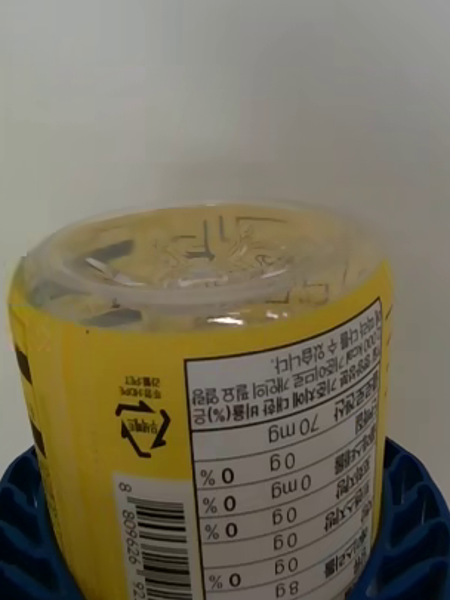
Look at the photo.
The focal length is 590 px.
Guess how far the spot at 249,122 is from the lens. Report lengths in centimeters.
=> 18.0 centimeters.
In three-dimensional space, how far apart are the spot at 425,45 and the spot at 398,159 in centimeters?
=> 3.1 centimeters.
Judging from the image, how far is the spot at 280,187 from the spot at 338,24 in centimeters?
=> 5.0 centimeters.
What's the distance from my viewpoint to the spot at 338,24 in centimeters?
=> 16.0 centimeters.
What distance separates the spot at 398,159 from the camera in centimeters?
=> 16.2 centimeters.
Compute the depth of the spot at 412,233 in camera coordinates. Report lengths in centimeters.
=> 16.5 centimeters.
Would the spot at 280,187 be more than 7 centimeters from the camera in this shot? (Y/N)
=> Y.
